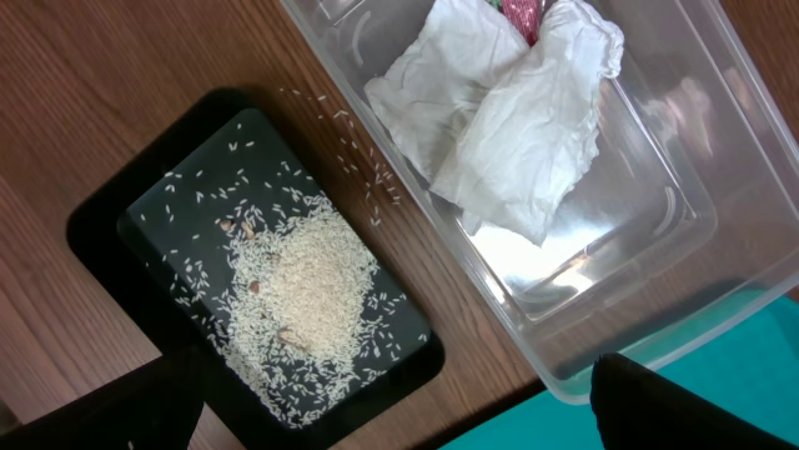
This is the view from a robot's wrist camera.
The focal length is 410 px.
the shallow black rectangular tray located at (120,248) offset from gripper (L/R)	left by 0.24 meters
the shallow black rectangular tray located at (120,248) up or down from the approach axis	down
